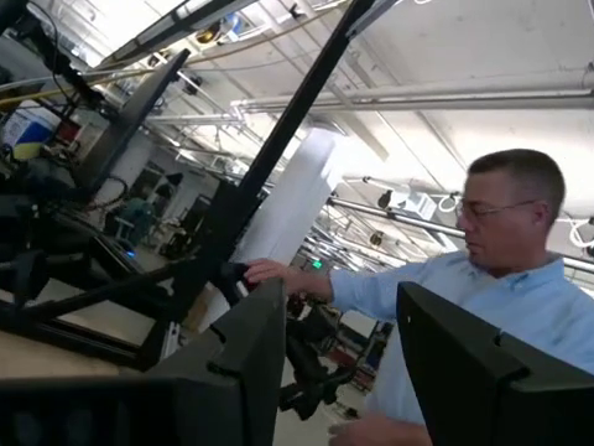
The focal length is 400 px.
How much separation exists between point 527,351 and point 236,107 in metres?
4.375

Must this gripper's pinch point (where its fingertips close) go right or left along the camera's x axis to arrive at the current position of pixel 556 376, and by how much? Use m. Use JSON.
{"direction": "right", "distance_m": 0.025}

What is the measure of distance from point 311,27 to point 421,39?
33.22 inches

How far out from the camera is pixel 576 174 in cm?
285.4

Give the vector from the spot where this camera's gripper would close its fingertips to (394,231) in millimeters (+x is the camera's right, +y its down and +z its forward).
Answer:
(1078, 71, 4354)

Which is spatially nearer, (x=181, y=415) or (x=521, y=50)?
(x=181, y=415)

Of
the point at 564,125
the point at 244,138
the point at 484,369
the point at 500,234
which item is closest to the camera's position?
the point at 484,369

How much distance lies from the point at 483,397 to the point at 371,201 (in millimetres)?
4514

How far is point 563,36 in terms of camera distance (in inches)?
78.37

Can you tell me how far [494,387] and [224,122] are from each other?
4.381 metres

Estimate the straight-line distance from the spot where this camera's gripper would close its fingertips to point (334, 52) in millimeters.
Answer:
711

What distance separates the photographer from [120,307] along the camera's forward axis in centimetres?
70.9

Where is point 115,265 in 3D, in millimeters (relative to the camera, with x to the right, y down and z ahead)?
(-304, 72, 681)

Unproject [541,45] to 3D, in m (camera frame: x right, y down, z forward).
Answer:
(1.319, -0.958, 2.106)

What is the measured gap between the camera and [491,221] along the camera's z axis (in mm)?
658

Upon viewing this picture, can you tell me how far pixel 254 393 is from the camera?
67mm

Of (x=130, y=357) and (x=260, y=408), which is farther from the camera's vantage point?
(x=130, y=357)

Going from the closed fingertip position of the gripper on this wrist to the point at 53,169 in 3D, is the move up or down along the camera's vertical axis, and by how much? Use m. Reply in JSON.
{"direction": "up", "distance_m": 0.090}

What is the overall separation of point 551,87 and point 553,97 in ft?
0.309

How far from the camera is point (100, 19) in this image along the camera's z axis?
3.304 m

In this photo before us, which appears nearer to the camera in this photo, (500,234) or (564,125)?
(500,234)

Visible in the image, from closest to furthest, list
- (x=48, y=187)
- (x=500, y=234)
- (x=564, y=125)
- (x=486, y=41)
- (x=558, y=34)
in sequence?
1. (x=48, y=187)
2. (x=500, y=234)
3. (x=558, y=34)
4. (x=486, y=41)
5. (x=564, y=125)

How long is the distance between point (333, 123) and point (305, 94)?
3.134 m

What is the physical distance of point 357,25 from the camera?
0.756 m

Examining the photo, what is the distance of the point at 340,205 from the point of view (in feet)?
14.962

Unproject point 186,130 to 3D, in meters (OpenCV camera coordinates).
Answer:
(-1.158, -0.966, 4.248)

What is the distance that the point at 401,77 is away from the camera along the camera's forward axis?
296.8 cm
